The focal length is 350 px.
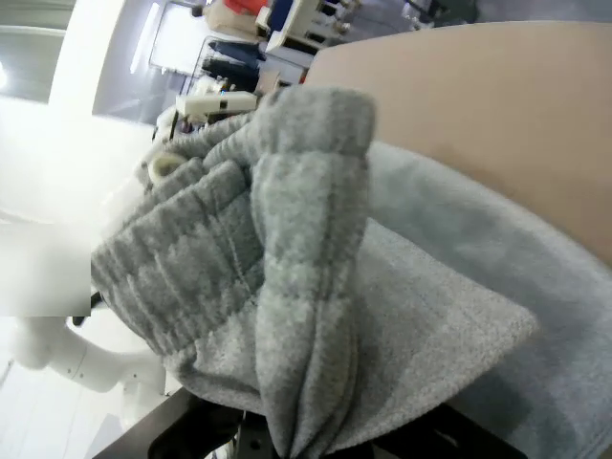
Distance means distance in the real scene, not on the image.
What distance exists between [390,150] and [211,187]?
224 mm

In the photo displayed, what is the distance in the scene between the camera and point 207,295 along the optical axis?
3.66 inches

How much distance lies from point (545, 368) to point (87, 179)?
419.6 cm

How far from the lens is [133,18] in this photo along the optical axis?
3.299 m

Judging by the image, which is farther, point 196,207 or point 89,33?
point 89,33

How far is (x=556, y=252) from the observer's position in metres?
0.128

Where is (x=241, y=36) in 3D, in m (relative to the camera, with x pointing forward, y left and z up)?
(3.525, 0.752, 2.345)

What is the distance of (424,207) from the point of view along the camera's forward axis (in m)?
0.232

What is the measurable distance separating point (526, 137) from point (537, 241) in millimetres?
59

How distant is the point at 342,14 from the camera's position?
140.89 inches

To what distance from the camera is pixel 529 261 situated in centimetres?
14.1

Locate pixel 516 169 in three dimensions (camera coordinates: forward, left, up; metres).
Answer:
(0.159, -0.113, 0.036)

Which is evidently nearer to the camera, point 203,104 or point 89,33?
point 203,104

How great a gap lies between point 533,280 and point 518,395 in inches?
2.12

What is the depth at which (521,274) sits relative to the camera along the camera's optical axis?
5.67 inches

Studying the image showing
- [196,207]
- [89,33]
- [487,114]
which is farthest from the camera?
[89,33]

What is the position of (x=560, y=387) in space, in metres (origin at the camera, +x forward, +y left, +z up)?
(0.106, -0.106, -0.062)

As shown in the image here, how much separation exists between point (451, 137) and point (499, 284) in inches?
4.39

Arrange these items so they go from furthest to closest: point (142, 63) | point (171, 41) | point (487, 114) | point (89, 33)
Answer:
point (142, 63) > point (171, 41) > point (89, 33) > point (487, 114)

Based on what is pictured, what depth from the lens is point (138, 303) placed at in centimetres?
9.2

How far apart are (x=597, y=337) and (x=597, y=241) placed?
0.040 m

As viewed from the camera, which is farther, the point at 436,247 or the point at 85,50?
the point at 85,50

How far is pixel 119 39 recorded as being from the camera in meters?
3.205
